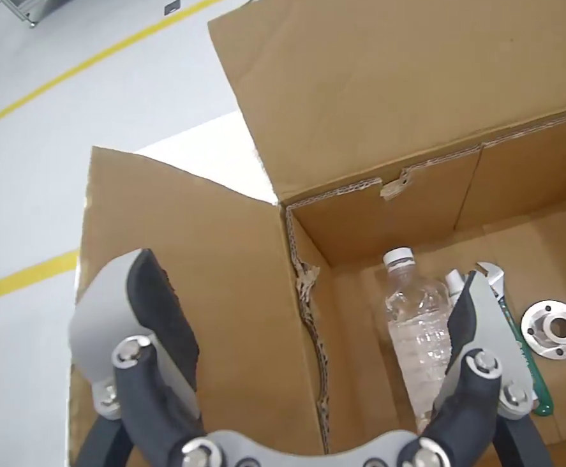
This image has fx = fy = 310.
Input: Is it the surface at column 306, row 299 or the surface at column 53, row 319 that's farther from the camera?
Output: the surface at column 53, row 319
Input: Tell me how far into the scene the surface at column 473, row 275 sits, measured from the camera.
Output: 10.3 cm
Input: Give me the depth of the surface at column 514, row 352.
Output: 7.7 cm
Input: Which is the far one, the surface at column 103, row 329 or the surface at column 301, row 37?
Output: the surface at column 301, row 37
Input: What's the range from the camera to the surface at column 455, row 250?
Output: 32.2 cm
